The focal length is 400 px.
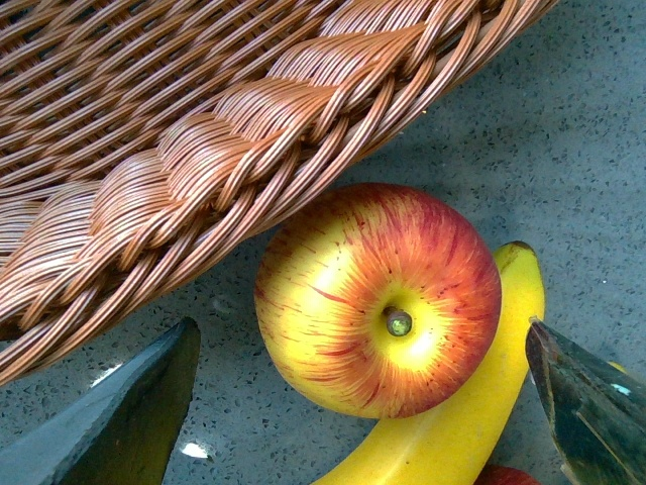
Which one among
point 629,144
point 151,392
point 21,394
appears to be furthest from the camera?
point 629,144

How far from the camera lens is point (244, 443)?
0.561 ft

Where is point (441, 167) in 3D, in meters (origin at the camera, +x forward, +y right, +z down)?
(0.173, 0.051, -0.035)

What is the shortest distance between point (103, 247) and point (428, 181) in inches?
5.15

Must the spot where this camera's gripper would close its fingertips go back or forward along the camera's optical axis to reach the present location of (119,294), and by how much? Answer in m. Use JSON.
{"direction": "back", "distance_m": 0.019}

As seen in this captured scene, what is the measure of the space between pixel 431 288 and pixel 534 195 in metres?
0.108

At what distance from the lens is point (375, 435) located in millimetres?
171

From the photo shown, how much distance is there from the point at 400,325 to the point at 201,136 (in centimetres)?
7.8

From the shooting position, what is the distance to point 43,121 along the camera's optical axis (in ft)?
0.416

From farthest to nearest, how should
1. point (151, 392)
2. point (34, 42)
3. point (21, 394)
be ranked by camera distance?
point (21, 394)
point (34, 42)
point (151, 392)

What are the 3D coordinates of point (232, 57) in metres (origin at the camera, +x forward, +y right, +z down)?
(0.134, -0.030, -0.064)

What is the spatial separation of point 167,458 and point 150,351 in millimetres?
24

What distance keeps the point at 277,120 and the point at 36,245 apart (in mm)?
67

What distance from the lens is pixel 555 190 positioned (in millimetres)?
187

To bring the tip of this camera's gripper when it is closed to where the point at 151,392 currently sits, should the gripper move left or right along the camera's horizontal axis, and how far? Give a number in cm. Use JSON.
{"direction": "left", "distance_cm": 4.1}

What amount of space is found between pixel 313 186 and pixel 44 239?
70 mm

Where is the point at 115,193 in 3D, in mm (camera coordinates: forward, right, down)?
(111, -57, -15)

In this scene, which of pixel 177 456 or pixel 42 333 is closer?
pixel 42 333

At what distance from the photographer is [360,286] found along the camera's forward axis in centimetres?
10.3

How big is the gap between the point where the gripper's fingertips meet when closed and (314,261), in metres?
0.021

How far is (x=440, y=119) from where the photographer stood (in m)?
0.170

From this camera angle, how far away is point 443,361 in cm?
11.2

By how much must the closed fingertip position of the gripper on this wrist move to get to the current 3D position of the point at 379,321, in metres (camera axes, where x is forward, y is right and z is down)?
(0.007, 0.006, -0.002)

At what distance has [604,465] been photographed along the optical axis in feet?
0.249

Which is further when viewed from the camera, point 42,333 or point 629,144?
point 629,144

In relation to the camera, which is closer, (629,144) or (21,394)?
(21,394)

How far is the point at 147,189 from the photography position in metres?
0.106
